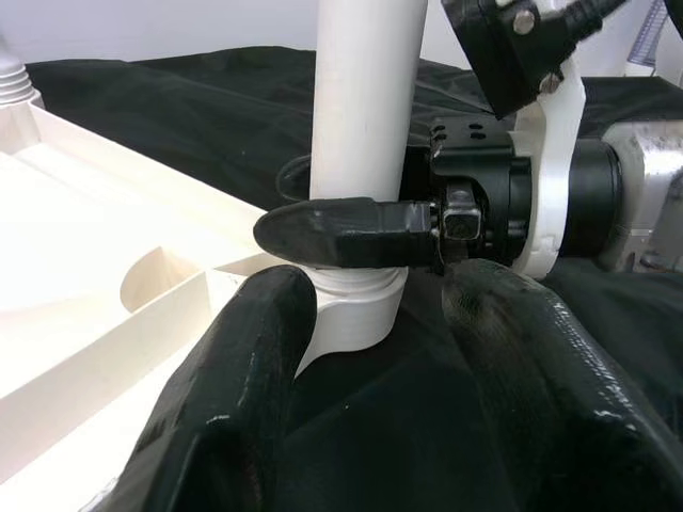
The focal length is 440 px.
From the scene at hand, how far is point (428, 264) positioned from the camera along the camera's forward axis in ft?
0.493

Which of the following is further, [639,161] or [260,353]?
[639,161]

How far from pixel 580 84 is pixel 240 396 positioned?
0.425 ft

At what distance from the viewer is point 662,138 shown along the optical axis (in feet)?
0.444

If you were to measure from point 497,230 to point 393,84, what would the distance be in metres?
0.060

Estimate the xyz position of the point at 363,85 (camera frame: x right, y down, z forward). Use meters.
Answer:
(0.006, -0.054, 0.140)

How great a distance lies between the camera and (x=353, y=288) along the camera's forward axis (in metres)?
0.174

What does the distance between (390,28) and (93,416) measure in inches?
6.15

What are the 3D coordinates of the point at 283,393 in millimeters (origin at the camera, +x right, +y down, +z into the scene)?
(-10, 22, 69)

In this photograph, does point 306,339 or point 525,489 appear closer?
point 525,489

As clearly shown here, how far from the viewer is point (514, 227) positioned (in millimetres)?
145

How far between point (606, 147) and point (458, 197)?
0.181ft

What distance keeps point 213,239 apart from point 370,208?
107mm

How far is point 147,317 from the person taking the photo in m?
0.148

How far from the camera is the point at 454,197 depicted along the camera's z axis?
13.9cm

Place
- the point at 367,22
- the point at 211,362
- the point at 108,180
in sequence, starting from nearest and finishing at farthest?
1. the point at 211,362
2. the point at 367,22
3. the point at 108,180

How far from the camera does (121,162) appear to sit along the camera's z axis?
248 millimetres

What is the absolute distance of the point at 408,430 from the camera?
18.4 cm

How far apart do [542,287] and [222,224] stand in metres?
0.171

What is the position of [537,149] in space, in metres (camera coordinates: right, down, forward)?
(0.062, -0.033, 0.139)

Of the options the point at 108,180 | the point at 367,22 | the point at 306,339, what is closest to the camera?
the point at 306,339

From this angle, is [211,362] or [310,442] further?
[310,442]

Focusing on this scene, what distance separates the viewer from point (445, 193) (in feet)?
0.469
